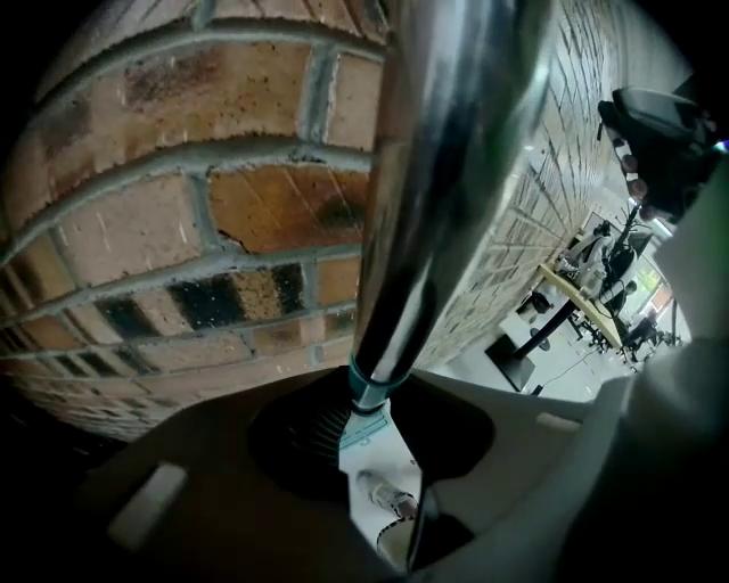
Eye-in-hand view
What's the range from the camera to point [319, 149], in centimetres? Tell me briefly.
The range from the camera to point [319, 149] is 7.2 cm.

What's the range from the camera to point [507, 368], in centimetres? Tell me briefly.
The range from the camera to point [507, 368] is 105.6 cm.

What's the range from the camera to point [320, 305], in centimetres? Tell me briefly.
The range from the camera to point [320, 305] is 15.1 cm.

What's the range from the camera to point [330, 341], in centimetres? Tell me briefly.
The range from the camera to point [330, 341] is 20.2 cm.

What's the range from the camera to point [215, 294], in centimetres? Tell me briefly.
The range from the camera to point [215, 294] is 9.5 cm.

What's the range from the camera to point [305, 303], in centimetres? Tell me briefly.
The range from the camera to point [305, 303] is 14.1 cm.

